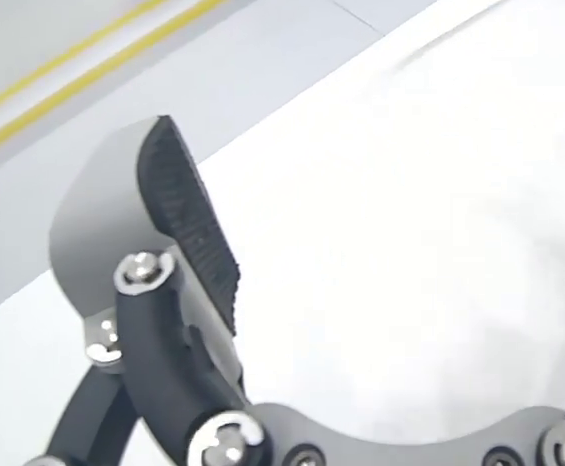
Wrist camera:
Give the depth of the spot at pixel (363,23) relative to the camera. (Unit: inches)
roughly 52in
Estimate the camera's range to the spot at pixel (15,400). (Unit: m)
roughly 0.28m
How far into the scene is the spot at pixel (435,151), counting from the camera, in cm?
roughly 23cm
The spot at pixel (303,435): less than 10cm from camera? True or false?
true
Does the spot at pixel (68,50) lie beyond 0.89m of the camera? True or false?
true
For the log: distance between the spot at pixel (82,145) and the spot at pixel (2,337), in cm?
roughly 143cm
